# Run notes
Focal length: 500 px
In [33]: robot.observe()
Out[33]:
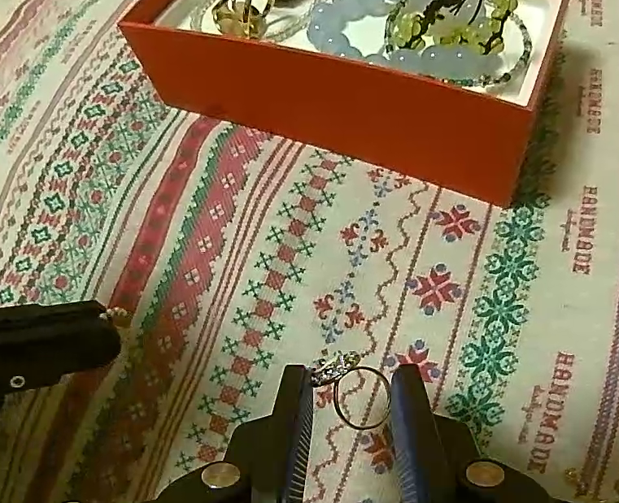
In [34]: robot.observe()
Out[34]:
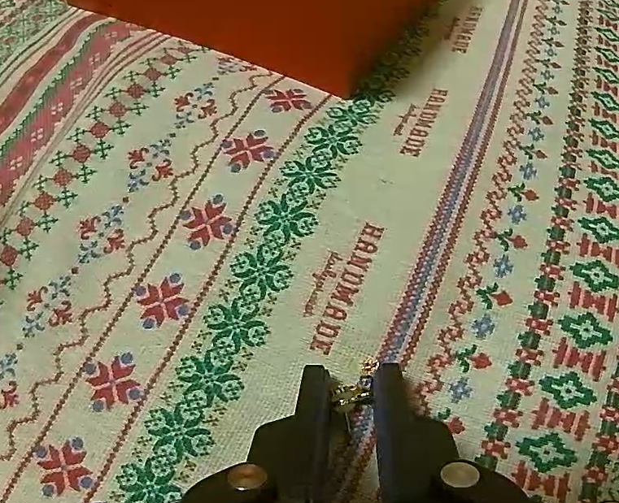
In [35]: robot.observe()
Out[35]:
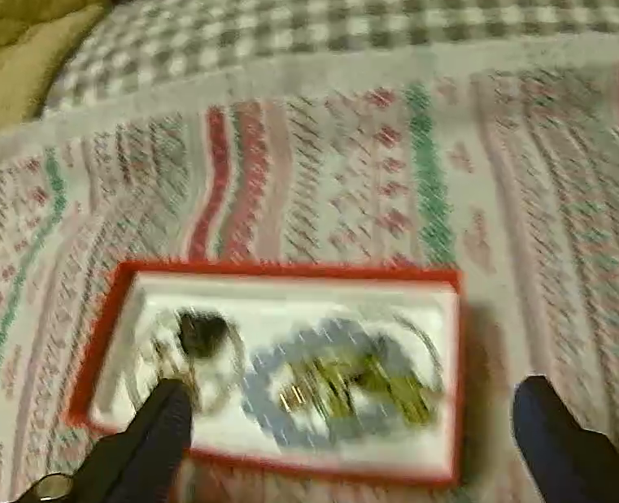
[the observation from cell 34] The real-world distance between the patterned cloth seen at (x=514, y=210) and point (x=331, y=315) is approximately 66 millimeters.
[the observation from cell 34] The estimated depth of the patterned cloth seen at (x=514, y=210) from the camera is 145 millimeters.
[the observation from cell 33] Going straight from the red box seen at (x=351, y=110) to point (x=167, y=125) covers 109 millimeters.
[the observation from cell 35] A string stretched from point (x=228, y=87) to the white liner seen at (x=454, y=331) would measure 254 millimeters.
